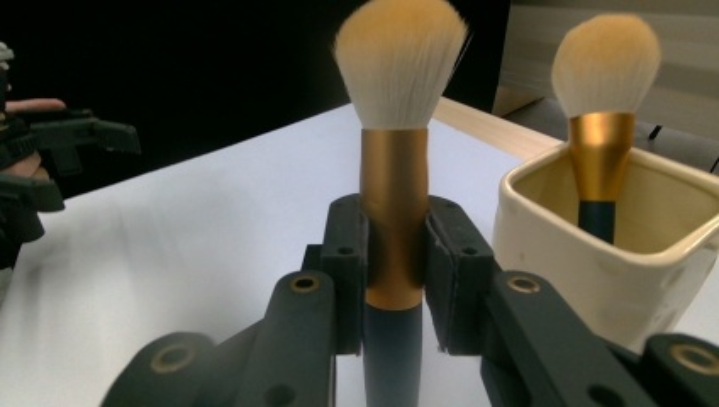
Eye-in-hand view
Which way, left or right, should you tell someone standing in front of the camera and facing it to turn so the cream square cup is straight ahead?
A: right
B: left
B
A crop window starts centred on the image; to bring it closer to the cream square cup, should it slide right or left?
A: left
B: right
B
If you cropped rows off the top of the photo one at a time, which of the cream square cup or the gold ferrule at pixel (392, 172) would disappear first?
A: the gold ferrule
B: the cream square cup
A
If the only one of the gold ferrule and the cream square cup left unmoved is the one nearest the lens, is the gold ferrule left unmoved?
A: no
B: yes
B
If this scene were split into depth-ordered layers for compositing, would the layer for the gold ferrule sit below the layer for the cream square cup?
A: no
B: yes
A
